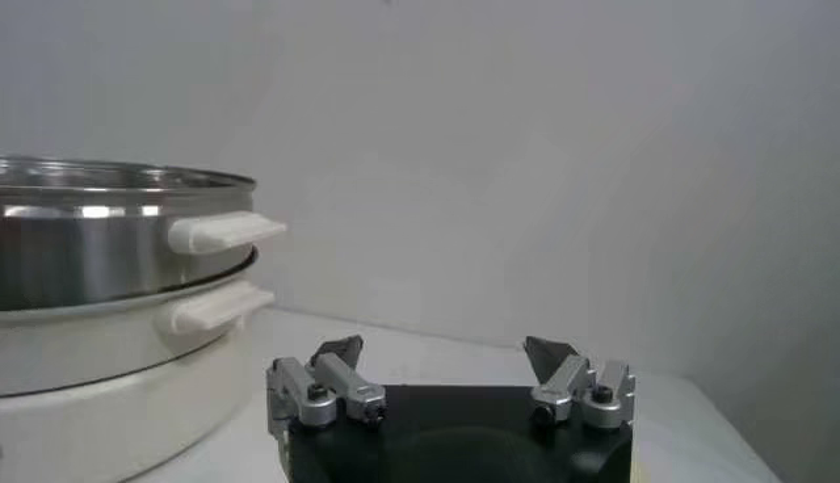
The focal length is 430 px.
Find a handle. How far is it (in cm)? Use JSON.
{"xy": [202, 235], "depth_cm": 29.5}
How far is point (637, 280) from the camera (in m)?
0.570
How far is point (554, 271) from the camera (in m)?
0.590
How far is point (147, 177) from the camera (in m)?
0.489
